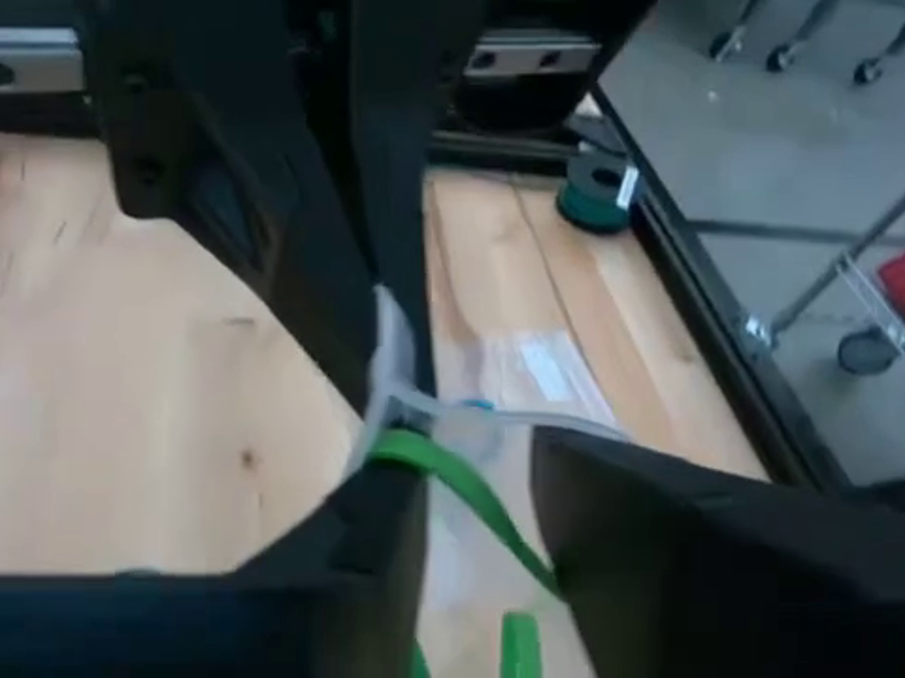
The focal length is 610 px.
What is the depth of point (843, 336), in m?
1.610
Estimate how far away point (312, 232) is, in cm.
10.1
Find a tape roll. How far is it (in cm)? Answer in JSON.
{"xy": [598, 189], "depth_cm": 49.1}
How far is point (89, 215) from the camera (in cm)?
39.7
